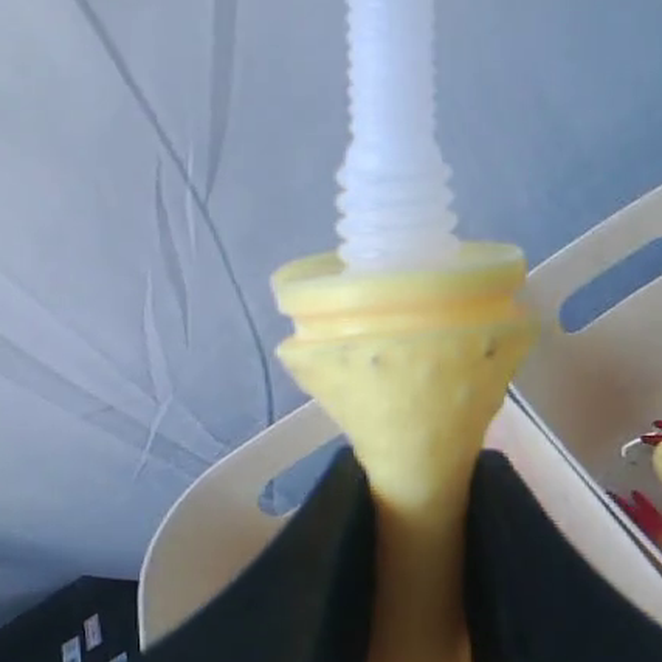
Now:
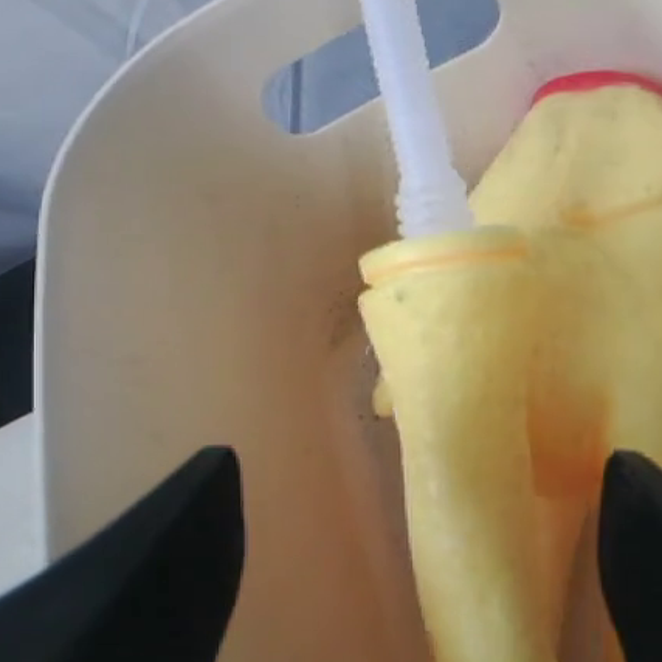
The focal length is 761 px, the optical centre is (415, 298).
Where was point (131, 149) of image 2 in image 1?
[184, 548]
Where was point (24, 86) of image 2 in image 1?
[71, 474]
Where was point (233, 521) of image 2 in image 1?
on the gripper
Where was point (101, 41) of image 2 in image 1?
[131, 438]
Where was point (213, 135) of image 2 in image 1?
[228, 529]
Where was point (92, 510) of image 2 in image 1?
out of view
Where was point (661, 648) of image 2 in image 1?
on the gripper
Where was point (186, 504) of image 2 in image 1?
on the gripper
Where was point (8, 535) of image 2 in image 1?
out of view
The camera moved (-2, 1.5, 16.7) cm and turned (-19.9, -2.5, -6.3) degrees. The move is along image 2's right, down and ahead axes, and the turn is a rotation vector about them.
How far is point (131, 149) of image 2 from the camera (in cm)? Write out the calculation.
Same point in image 1: (184, 548)
Lens distortion: small
With the camera's turn undone = (184, 548) rotated by (19.9, 2.5, 6.3) degrees = (219, 251)
Parallax in y = 251 - 149 = 102 px
Pixels from centre = 251 - 298 = -47 px
Depth = (focal length * move down - pixels from centre * move ahead) / parallax = (761 * 1.5 - (-47) * 16.7) / 102 = (1141.5 - (-784.9)) / 102 = 1926.4 / 102 = 18.9 cm
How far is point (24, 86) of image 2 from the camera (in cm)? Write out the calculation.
Same point in image 1: (71, 474)
Lens distortion: small
With the camera's turn undone = (71, 474) rotated by (19.9, 2.5, 6.3) degrees = (111, 170)
Parallax in x = 111 - 24 = 87 px
Pixels from centre = 111 - 415 = -304 px
Depth = (focal length * move right - pixels from centre * move ahead) / parallax = (761 * (-2) - (-304) * 16.7) / 87 = (-1522 - (-5076.8)) / 87 = 3554.8 / 87 = 40.9 cm
